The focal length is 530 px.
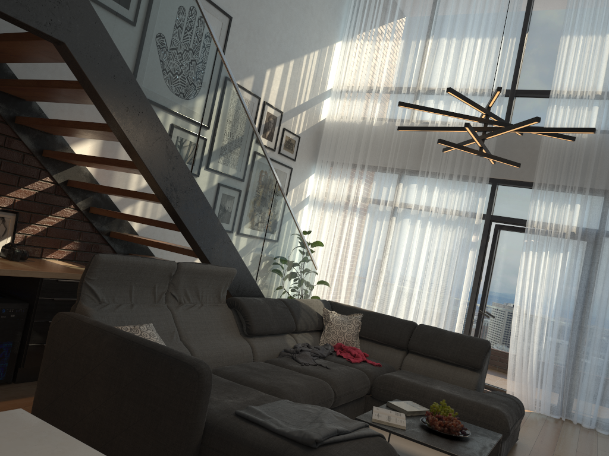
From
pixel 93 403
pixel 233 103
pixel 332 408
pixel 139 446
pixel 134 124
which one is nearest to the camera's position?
pixel 139 446

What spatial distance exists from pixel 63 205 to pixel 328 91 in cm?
431

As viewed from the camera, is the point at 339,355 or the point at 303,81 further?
the point at 303,81

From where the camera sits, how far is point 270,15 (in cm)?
599

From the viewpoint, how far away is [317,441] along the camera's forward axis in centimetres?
220

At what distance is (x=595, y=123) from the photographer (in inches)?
227

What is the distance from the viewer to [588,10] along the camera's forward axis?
5845 millimetres

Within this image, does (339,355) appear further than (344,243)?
No

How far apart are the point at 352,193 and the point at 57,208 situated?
3803mm

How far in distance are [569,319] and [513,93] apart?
2.70 meters

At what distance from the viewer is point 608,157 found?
5523 mm

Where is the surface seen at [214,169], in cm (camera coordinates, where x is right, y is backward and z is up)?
(-65, -383, 43)

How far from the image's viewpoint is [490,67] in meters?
6.29

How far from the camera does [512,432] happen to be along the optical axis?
3.76 m

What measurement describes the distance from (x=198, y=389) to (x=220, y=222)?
1818 millimetres

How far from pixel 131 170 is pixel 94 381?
1552 millimetres

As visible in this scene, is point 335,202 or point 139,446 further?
point 335,202

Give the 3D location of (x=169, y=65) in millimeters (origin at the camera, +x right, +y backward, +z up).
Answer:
(-848, -3320, 1024)

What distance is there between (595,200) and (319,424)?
4.48 meters

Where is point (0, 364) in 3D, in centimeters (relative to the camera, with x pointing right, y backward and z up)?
(-189, -328, -85)

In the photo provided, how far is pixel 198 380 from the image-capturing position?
7.43 ft

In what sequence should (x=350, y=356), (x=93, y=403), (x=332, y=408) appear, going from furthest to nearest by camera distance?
1. (x=350, y=356)
2. (x=332, y=408)
3. (x=93, y=403)

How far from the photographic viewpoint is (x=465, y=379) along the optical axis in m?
4.32
